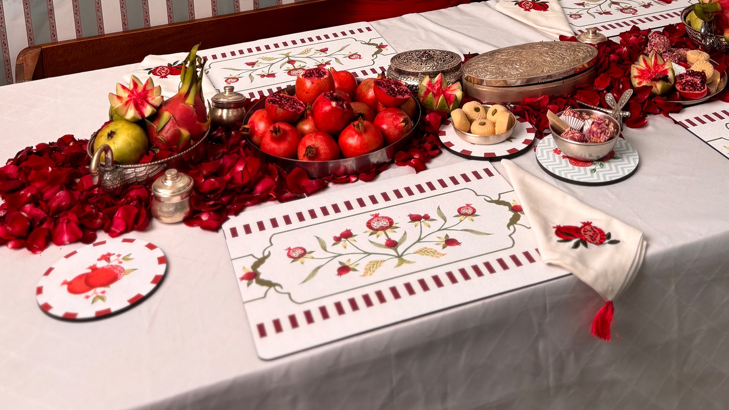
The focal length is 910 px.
1. wondering how long the oval coaster located at (101, 279) is
Measure in feet. Answer in JSON.
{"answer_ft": 0.6}
2. Find the depth of the rectangular placemat located at (381, 254). Measure in feet. Answer in JSON.
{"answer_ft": 4.3}
3. Please, the length of the rectangular placemat located at (381, 254) in feet? Answer in JSON.
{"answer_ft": 1.4}
4. Which one is closer to the lens, the oval coaster located at (101, 279) or the ornate silver box with domed lid located at (528, 71), in this image? Answer in JSON.
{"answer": "oval coaster"}
5. how long is the thing, the silver bowl of pomegranates located at (332, 123)
Measure in feet. Answer in JSON.
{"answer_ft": 1.0}
